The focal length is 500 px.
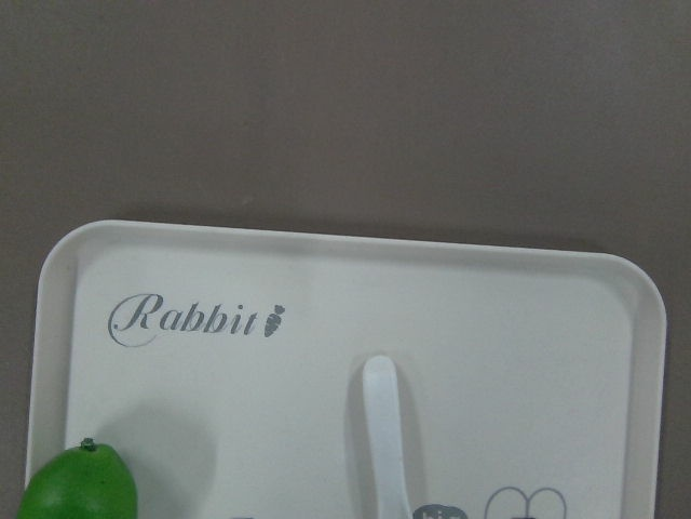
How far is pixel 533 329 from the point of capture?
25.8 cm

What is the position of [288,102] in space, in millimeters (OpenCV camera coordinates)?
(-29, -82, 257)

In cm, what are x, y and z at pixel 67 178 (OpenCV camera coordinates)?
(-14.1, -4.2, 25.4)

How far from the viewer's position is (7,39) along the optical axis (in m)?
0.253

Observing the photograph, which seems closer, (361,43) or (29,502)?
(29,502)

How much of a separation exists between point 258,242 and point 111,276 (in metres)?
0.076

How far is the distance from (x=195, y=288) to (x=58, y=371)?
0.257ft

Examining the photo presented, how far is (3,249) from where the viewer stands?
25.3cm

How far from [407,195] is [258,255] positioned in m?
0.082

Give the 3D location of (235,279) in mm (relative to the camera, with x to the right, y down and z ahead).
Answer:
(-56, 9, 255)

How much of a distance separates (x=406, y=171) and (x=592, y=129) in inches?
3.93

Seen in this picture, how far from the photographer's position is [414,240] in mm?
259

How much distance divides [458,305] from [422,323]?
2.1 centimetres

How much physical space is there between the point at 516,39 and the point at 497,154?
61mm

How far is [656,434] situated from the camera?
0.255 m

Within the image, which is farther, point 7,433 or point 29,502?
point 7,433

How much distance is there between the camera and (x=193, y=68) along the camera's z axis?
0.840 ft

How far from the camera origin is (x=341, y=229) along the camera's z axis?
0.845ft

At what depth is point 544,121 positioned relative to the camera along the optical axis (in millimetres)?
261

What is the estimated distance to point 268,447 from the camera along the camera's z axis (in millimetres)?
254
